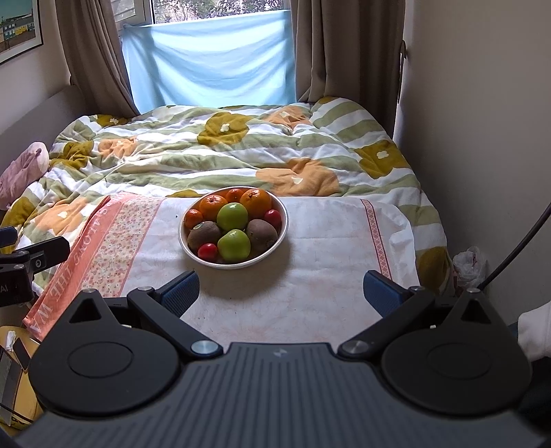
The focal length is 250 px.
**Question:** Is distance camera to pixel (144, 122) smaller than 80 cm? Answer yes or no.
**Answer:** no

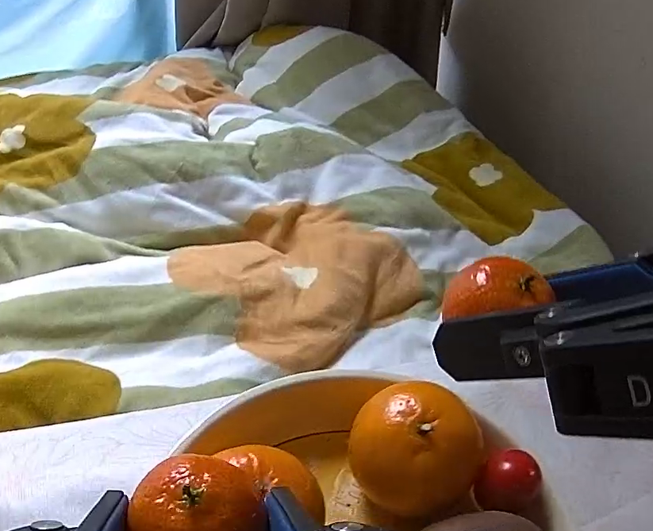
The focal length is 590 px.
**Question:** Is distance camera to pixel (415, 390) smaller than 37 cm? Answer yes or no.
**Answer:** yes

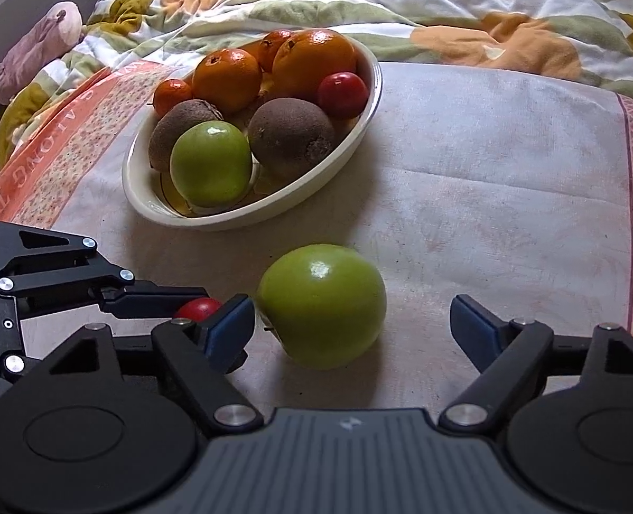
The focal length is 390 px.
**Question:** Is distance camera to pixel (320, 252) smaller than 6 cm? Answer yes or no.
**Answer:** no

